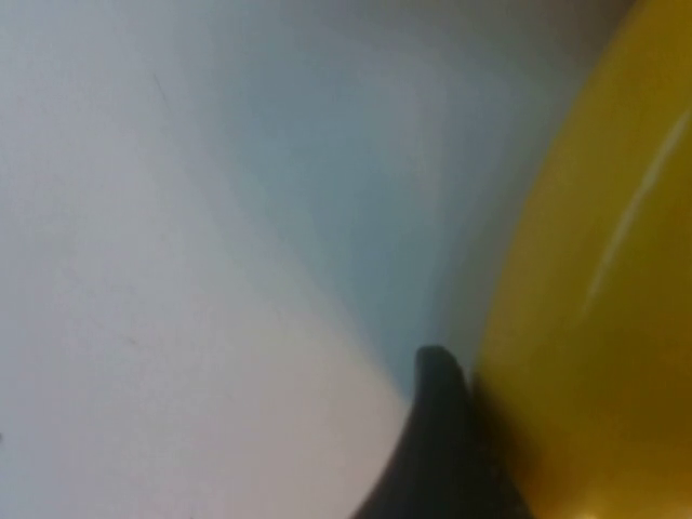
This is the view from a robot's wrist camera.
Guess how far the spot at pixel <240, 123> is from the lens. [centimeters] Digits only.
12.5

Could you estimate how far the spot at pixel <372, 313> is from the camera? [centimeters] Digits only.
12.9

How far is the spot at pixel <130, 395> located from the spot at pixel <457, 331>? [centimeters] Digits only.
6.9

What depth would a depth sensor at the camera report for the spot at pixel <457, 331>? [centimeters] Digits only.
12.9

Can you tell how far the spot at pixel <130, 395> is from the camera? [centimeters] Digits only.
13.6

